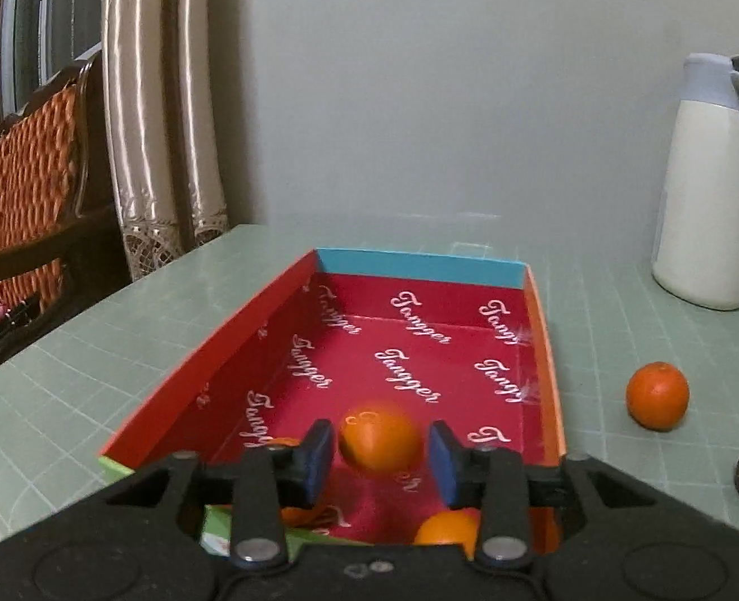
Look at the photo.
the red open box @ (422, 342) distance from viewpoint: 11.8 inches
camera range to the spot at (545, 356): 7.2 inches
dist the blurred orange @ (379, 441) to the red open box @ (422, 342): 6.6 inches
distance from the spot at (345, 84) to the spot at (669, 50): 17.9 inches
greater camera distance (the spot at (330, 140), the blurred orange @ (379, 441)): the spot at (330, 140)
the spot at (84, 192) distance from viewpoint: 24.6 inches
